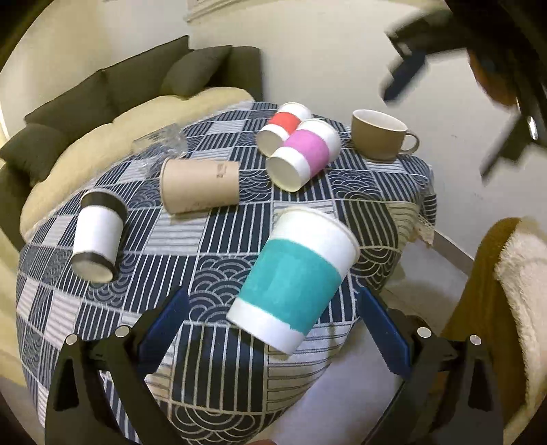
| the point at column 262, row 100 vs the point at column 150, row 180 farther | The point at column 262, row 100. |
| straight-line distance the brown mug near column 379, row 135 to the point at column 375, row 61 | 47.1 cm. |
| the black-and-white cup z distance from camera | 16.5 cm. |
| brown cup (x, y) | column 200, row 185 |
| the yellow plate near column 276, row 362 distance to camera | Not in this picture. |
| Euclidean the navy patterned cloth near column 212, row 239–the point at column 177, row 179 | 7.6 cm. |
